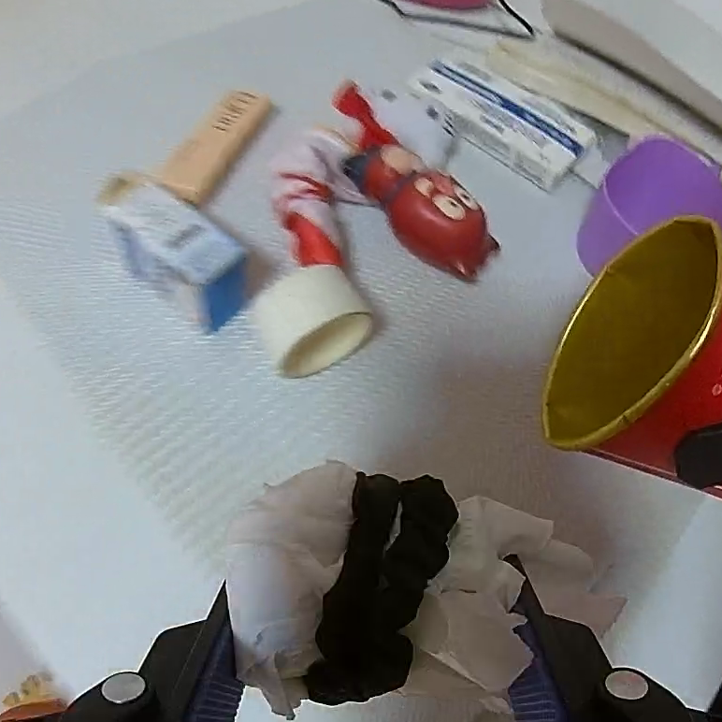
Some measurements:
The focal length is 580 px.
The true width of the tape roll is 39 mm.
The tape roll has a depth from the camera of 202 mm.
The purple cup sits 251 mm from the camera.
